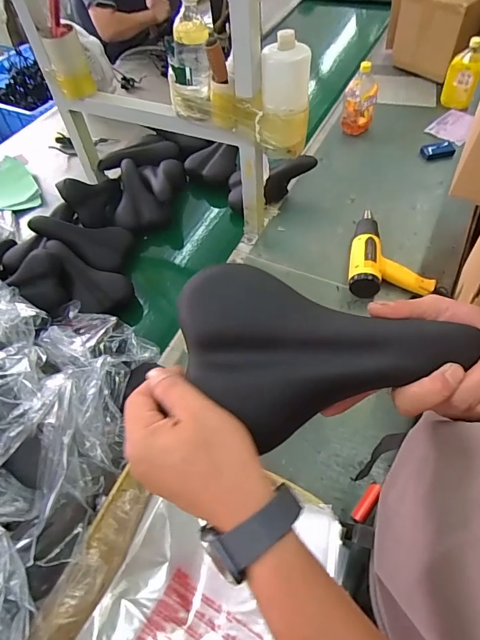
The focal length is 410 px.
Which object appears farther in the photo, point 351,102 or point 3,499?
point 351,102

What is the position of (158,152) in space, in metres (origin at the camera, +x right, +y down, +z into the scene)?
(-0.262, -0.539, 1.307)

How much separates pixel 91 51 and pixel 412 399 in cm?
175.3

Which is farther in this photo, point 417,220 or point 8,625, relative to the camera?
point 417,220

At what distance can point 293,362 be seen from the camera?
0.324m

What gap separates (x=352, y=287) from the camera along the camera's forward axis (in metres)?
0.963

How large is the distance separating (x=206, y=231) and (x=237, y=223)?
0.320 feet

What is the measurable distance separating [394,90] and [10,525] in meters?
1.666

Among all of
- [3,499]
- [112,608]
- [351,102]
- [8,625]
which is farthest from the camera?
[351,102]

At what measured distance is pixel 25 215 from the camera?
1.258 m

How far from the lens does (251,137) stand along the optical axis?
0.884 meters

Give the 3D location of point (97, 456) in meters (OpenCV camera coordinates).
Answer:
(-0.219, 0.211, 0.629)

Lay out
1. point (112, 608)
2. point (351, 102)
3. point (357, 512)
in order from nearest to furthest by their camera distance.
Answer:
1. point (112, 608)
2. point (357, 512)
3. point (351, 102)

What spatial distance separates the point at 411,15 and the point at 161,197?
1052 mm

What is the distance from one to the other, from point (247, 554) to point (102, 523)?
34.6 centimetres

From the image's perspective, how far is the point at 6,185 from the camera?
4.173ft

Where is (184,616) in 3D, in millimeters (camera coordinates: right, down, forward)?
(-79, 424, 580)

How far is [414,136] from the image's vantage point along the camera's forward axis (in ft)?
4.306

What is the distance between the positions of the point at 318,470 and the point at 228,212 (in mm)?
769

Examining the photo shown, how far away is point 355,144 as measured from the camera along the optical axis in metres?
1.328

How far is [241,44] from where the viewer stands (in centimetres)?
77.6

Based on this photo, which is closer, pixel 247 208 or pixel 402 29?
pixel 247 208

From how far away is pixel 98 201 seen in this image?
1184 millimetres
